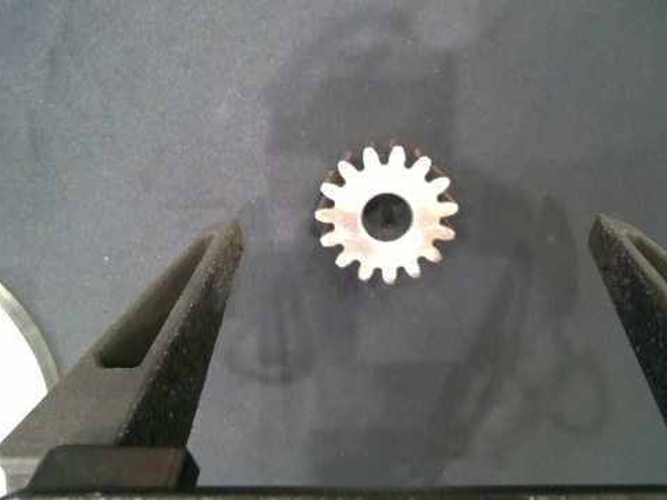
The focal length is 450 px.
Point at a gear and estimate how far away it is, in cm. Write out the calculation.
Position in the image: (393, 181)
Opposite edges: (320, 207), (443, 220)
Size in the image = √((443 − 320)² + (220 − 207)²) = 124 px
True size ≈ 3.7 cm
Depth = focal length × true size / size in the image = 450 × 3.7 / 124 = 13.4 cm
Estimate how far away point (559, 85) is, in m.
0.147
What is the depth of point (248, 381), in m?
0.182
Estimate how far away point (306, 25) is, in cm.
14.1
